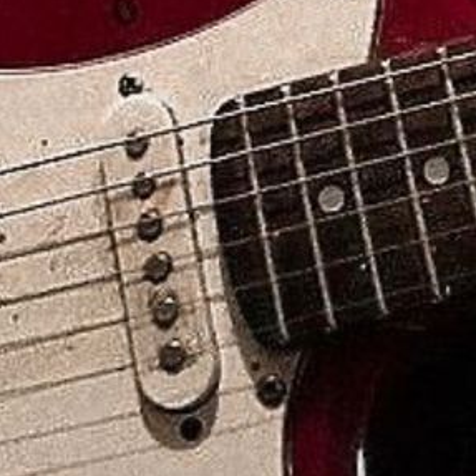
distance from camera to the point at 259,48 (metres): 0.74
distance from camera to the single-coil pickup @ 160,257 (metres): 0.73
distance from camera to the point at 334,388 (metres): 0.73
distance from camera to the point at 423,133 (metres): 0.72
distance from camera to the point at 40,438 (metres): 0.73
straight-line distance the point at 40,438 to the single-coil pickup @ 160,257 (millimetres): 48
